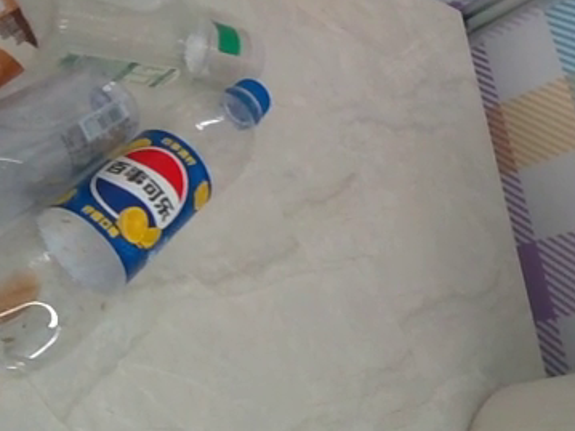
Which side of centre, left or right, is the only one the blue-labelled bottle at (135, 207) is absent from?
right
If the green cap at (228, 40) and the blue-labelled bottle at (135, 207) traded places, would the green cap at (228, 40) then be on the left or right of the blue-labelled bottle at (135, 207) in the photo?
left
